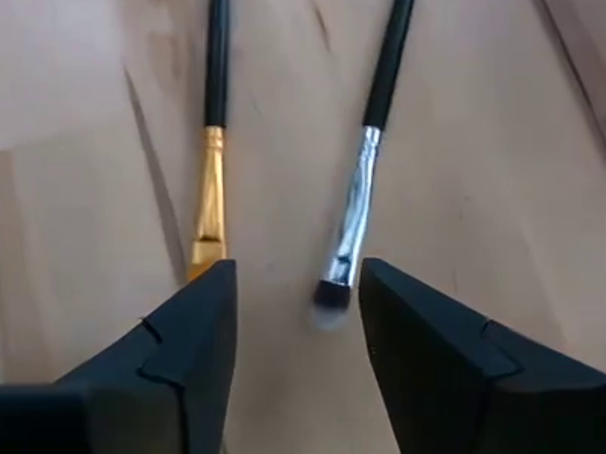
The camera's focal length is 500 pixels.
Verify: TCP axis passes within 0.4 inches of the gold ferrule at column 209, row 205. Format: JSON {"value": false}
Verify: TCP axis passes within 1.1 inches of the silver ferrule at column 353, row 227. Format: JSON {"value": true}
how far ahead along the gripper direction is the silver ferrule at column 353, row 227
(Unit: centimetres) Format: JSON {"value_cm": 1.7}
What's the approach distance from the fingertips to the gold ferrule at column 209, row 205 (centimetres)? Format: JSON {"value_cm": 1.9}
